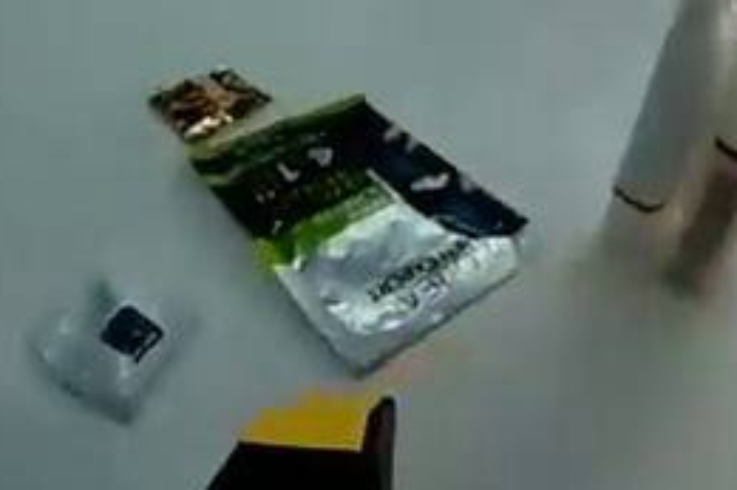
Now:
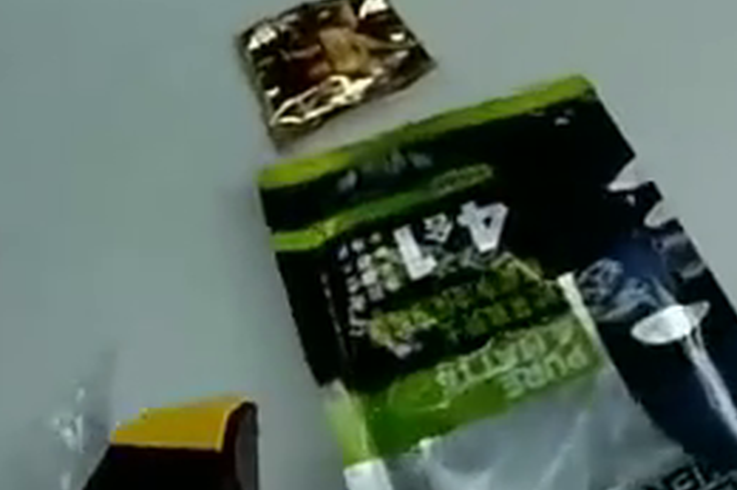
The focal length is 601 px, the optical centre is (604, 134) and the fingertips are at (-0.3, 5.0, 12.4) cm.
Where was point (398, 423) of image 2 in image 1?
[297, 244]
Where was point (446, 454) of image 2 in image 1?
[325, 250]
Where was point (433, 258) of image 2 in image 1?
[298, 172]
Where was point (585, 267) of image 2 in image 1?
[379, 165]
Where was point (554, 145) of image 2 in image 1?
[351, 123]
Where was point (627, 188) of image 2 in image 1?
[394, 135]
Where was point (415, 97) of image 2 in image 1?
[265, 115]
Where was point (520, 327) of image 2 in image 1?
[350, 193]
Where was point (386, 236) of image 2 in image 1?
[271, 167]
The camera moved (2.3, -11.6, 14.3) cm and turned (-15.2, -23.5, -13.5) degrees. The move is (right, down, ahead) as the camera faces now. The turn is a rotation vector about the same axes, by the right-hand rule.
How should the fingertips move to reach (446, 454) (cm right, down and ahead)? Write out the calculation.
Match in image 1: (325, 250)
Lens distortion: too large to triangulate
Estimated depth ≈ 13.3 cm
Right of the camera ≈ -4.0 cm
Down from the camera ≈ 8.1 cm
From the fingertips = (right, down, depth) - fingertips = (-4.0, 8.1, 13.3) - (-0.3, 5.0, 12.4) = (-3.7, 3.1, 0.9) cm
Would the fingertips close on that exact spot? no
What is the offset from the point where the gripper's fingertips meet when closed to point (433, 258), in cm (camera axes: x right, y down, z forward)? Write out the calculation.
Match in image 1: (298, 172)
Lens distortion: significant, but it mostly cancels in the depth
Corrected for the turn = (298, 172) rotated by (15.2, 23.5, 13.5) degrees = (580, -25)
Shift in y = -25 - 258 = -283 px
Pixels from centre = -25 - 134 = -159 px
Depth = (focal length × move down - pixels from centre × move ahead) / shift = (601 × (-11.6) - (-159) × 14.3) / (-283) = (-6971.6 - (-2273.7)) / (-283) = -4697.9 / (-283) = 16.6 cm
Right of the camera ≈ -4.9 cm
Down from the camera ≈ 3.6 cm
From the fingertips = (right, down, depth) - fingertips = (-4.9, 3.6, 16.6) - (-0.3, 5.0, 12.4) = (-4.6, -1.4, 4.2) cm
Would the fingertips close on that exact spot? no
